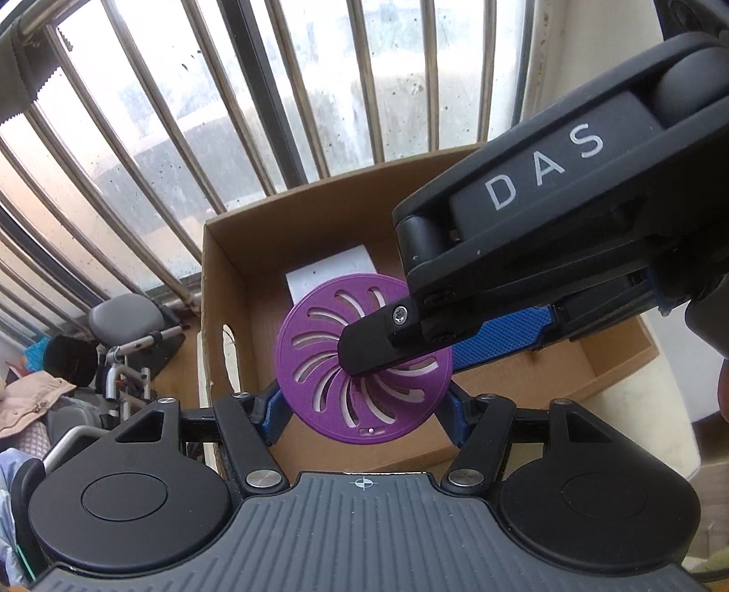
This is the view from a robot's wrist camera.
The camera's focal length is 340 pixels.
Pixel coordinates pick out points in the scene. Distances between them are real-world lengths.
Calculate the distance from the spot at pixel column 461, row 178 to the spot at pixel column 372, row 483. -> approx 6.6 centimetres
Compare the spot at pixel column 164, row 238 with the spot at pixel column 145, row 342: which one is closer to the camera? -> The closer one is the spot at pixel column 145, row 342.
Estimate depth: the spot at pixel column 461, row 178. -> 6.7 centimetres, roughly.
